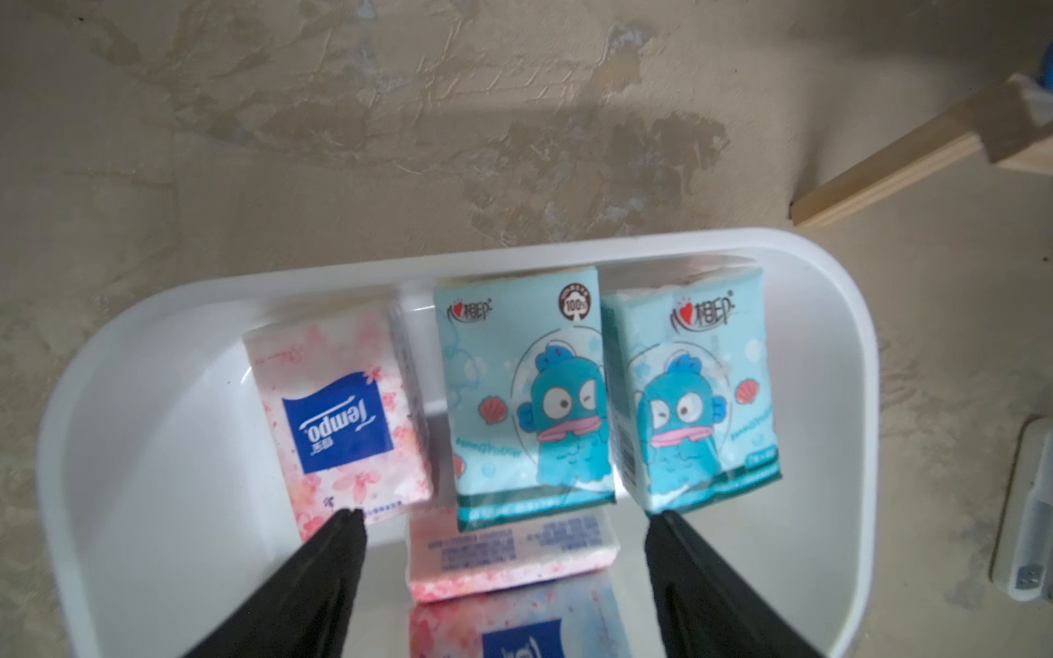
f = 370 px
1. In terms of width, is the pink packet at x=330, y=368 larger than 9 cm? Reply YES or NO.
NO
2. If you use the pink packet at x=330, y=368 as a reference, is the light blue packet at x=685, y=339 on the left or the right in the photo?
Right
